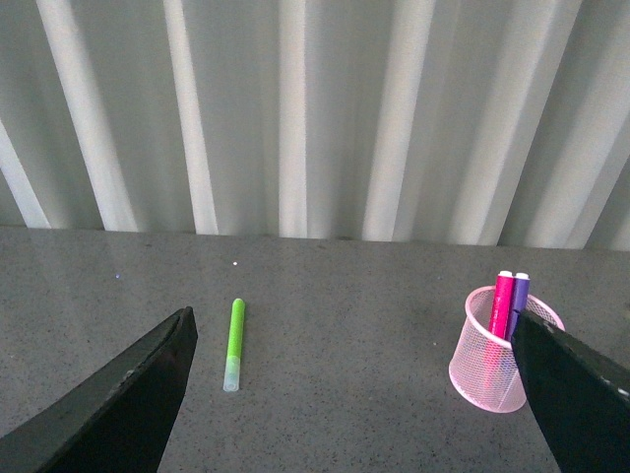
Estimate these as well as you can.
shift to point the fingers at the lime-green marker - 0.10 metres left; 0.26 metres down.
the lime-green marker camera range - 0.45 metres.
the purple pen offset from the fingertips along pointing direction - 0.21 metres.
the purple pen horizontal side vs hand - Right.
